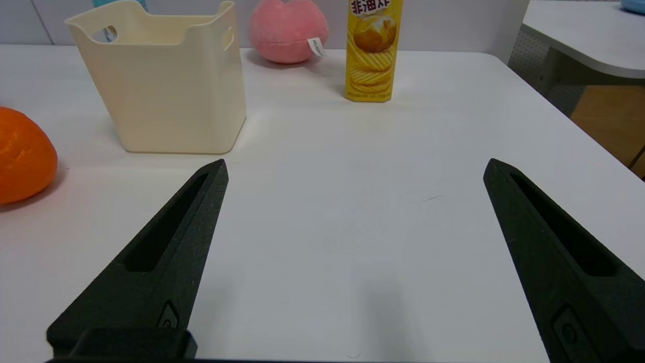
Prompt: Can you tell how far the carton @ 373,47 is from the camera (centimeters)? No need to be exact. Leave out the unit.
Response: 39

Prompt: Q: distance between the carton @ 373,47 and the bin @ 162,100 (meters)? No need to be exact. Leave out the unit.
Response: 0.24

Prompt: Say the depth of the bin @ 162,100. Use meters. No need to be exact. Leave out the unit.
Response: 0.30

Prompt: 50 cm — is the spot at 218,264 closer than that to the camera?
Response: Yes.

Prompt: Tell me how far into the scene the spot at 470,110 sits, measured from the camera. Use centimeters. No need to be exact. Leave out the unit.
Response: 42

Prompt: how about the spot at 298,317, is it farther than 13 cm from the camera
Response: Yes.

